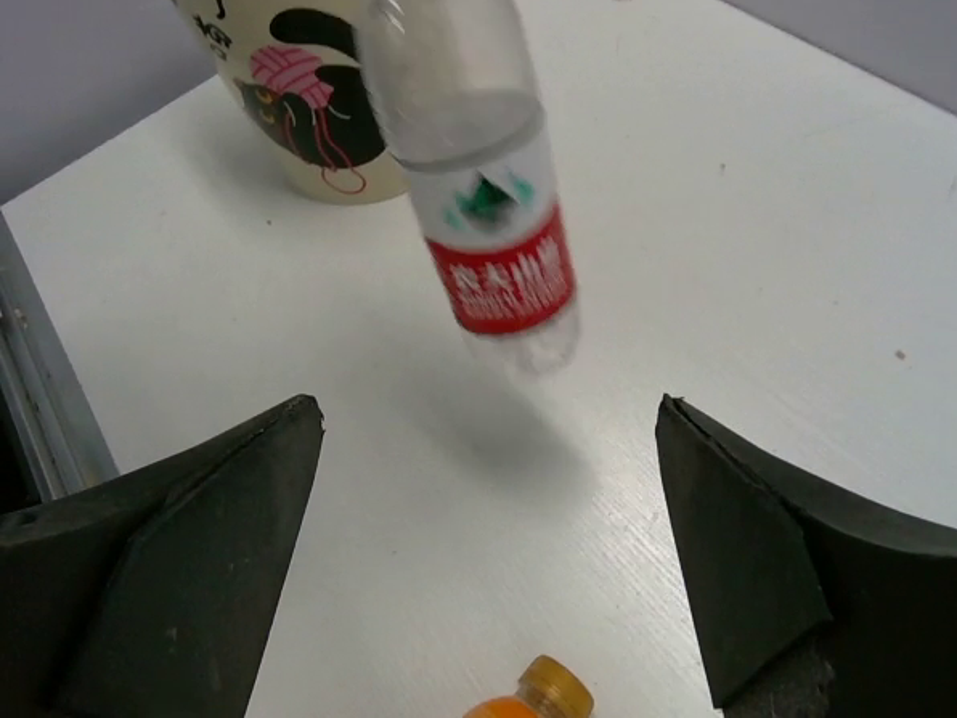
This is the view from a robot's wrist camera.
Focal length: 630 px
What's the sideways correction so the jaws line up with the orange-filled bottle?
right by 2.6 cm
